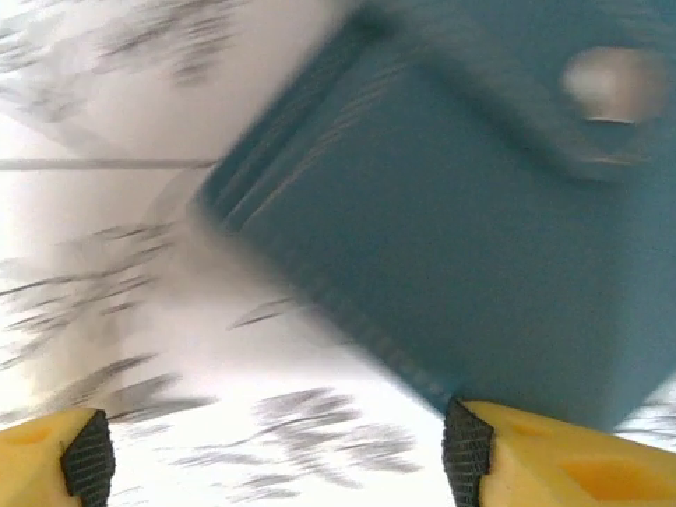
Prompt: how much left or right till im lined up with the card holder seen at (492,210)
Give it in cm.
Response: 3.7 cm right.

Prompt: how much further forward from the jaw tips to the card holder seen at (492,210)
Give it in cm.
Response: Approx. 1.7 cm.

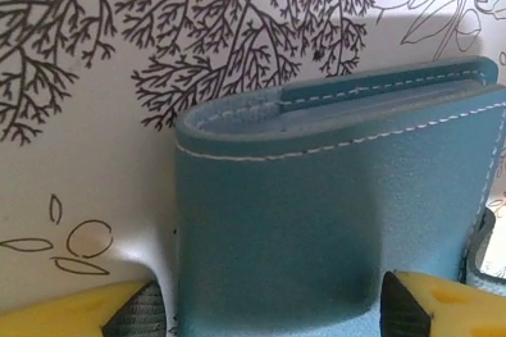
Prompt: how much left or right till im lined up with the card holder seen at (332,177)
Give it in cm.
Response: 1.0 cm right.

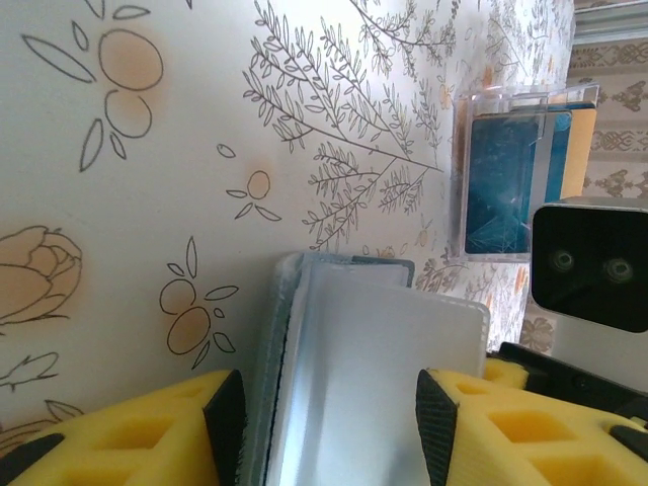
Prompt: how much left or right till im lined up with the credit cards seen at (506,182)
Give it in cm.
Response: 10.6 cm right.

